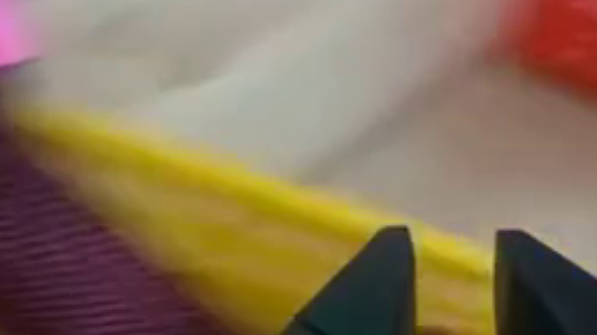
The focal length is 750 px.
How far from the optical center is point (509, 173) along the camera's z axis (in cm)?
21.9

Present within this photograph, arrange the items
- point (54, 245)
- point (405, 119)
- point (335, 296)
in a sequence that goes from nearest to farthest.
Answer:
point (335, 296) < point (54, 245) < point (405, 119)

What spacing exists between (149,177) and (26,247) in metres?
0.03

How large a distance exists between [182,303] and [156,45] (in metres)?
0.09

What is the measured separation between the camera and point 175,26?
0.22 meters

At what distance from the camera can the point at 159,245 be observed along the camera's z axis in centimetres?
16.2

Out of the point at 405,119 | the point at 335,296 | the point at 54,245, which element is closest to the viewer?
the point at 335,296

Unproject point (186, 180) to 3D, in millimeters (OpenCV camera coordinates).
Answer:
(-23, 2, 163)

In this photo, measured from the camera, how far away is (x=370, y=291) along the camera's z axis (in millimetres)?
84

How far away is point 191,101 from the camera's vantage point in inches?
8.60

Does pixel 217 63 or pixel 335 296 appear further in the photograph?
pixel 217 63

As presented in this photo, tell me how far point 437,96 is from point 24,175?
0.12 metres

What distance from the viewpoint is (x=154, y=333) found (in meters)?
0.16

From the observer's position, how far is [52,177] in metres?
0.15

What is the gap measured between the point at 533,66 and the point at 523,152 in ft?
0.09

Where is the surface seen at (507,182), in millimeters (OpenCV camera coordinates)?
(62, 4, 218)

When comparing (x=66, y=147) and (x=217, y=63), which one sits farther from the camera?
(x=217, y=63)

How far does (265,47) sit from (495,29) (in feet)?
0.24

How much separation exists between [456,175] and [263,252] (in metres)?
0.08

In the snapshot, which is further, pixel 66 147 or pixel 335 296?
pixel 66 147

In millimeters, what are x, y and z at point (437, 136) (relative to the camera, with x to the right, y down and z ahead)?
(42, -9, 220)

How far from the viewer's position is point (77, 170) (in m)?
0.16

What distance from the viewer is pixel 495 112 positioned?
22.4 centimetres
